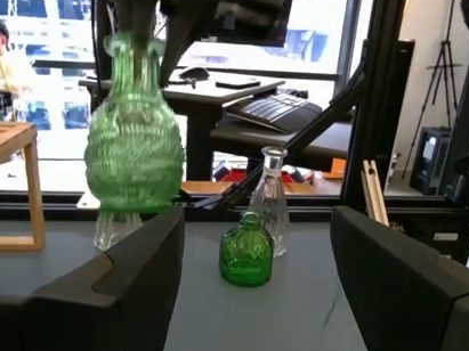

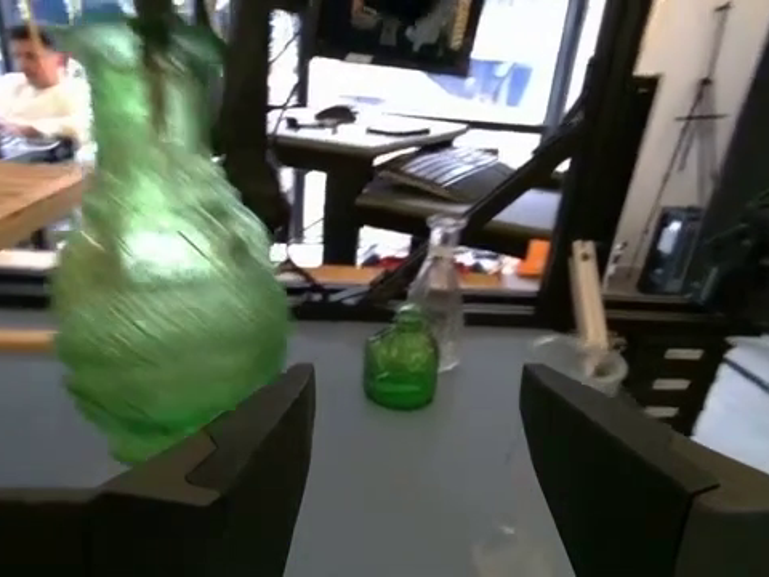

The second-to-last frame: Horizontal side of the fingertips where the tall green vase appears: left
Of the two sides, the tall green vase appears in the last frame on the left.
